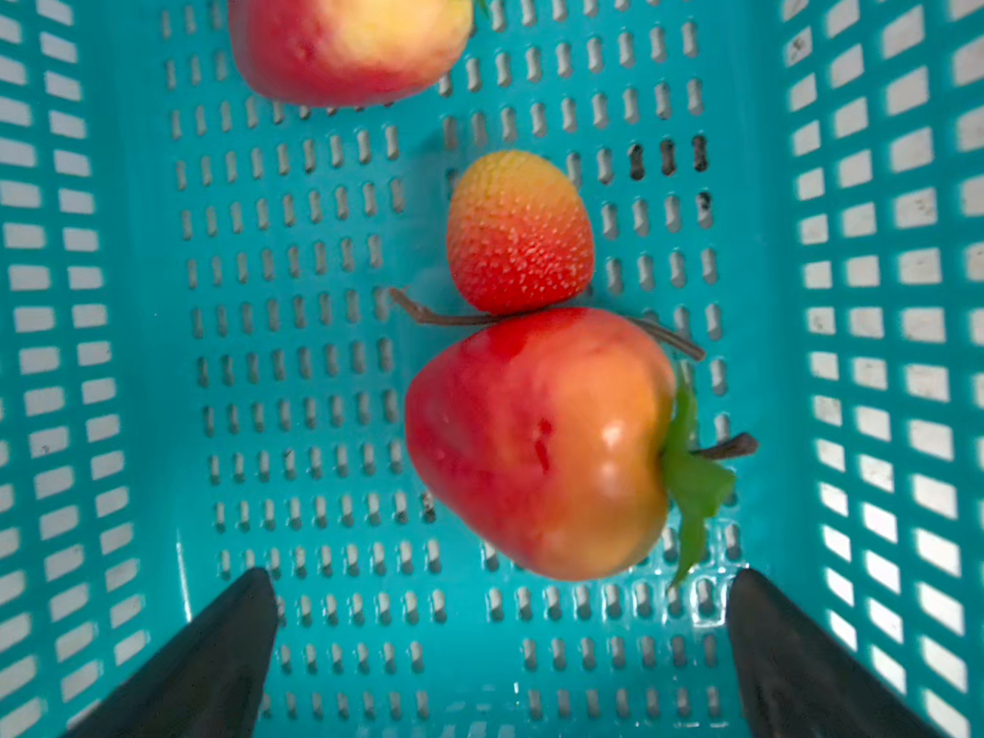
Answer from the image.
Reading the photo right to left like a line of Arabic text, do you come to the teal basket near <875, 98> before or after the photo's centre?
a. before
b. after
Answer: a. before
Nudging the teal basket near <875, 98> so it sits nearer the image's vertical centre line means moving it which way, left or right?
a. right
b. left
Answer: b. left
